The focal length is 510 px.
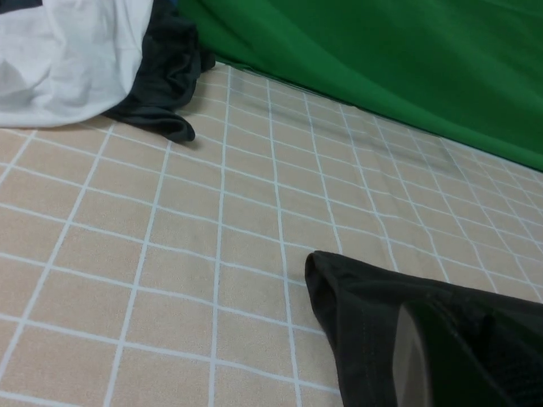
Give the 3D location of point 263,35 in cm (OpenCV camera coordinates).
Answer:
(-1.1, -20.8, 63.7)

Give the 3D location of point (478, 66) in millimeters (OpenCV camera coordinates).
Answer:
(274, -182, 705)

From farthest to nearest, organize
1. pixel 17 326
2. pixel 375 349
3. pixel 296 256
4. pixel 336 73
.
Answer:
pixel 336 73, pixel 296 256, pixel 375 349, pixel 17 326

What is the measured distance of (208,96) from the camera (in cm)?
55.0

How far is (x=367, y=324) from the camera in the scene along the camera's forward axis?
0.314m

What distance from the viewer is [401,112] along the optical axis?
0.722 metres

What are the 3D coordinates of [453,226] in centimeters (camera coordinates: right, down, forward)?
(17.8, 2.2, 52.1)

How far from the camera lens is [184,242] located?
341mm

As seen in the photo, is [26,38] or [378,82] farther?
[378,82]

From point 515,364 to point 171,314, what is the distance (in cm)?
22.1

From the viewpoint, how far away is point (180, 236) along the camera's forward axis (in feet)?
1.131

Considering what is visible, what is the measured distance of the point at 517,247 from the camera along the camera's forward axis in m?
0.537

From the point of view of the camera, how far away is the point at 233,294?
0.319 meters

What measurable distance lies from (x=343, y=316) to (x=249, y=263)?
0.075m

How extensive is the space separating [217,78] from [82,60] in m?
0.233

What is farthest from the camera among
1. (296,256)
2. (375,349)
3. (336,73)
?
(336,73)

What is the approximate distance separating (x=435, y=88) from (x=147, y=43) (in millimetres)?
422

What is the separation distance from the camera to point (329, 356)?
0.307 m

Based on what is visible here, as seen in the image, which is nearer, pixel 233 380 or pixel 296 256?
pixel 233 380

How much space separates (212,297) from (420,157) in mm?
413

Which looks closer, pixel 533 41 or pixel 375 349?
pixel 375 349

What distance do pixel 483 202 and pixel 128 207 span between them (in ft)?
1.404

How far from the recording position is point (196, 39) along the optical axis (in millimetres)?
502
